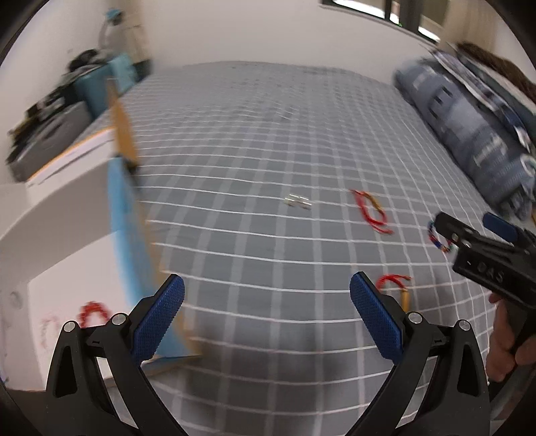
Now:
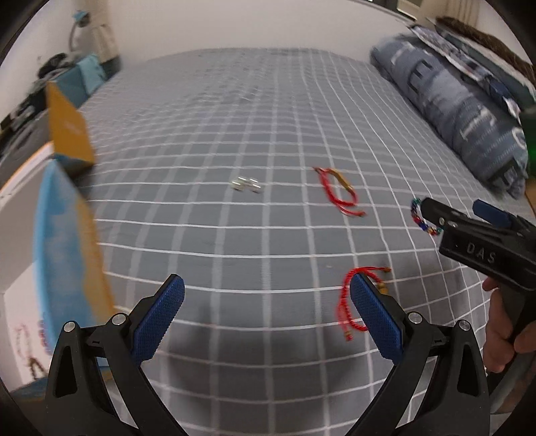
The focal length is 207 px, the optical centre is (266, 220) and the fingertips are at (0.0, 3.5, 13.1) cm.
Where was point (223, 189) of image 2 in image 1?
[277, 203]
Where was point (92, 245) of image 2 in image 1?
[147, 245]
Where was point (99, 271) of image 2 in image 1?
[156, 270]
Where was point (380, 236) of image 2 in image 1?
[404, 251]
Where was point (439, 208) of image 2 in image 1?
[452, 223]
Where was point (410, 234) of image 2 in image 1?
[427, 251]
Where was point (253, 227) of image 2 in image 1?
[306, 238]
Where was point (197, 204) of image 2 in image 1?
[255, 215]
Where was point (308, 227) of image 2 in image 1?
[349, 240]
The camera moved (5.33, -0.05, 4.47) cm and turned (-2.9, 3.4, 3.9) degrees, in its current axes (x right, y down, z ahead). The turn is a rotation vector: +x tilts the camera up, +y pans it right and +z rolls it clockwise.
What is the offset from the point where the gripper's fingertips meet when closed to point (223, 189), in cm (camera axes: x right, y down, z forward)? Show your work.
In image 1: (277, 203)
Lens distortion: small
Without the rotation = (277, 203) rotated by (2.9, -3.4, -3.9) degrees = (263, 192)
Disparity in x = 263 − 223 = 40 px
Pixels from centre = 263 − 266 = -3 px
Depth = (focal length × move right − pixels from centre × move ahead) / disparity = (207 × 5.33 − (-3) × 4.47) / 40 = (1103.31 − (-13.41)) / 40 = 1116.72 / 40 = 27.9 cm
Right of the camera = (x − centre x) × depth / focal length = (223 − 266) × 27.9 / 207 = -5.8 cm
Down from the camera = (y − centre y) × depth / focal length = (189 − 220) × 27.9 / 207 = -4.2 cm
From the fingertips = (right, down, depth) − fingertips = (-5.8, -4.2, 27.9) − (0.0, 3.5, 13.1) = (-5.8, -7.7, 14.8) cm
Between the fingers? no
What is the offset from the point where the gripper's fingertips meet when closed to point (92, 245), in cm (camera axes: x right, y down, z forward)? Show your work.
In image 1: (147, 245)
Lens distortion: too large to triangulate
Estimated depth ≈ 18.5 cm
Right of the camera ≈ -21.4 cm
Down from the camera ≈ 3.1 cm
From the fingertips = (right, down, depth) − fingertips = (-21.4, 3.1, 18.5) − (0.0, 3.5, 13.1) = (-21.4, -0.4, 5.4) cm
Between the fingers? no
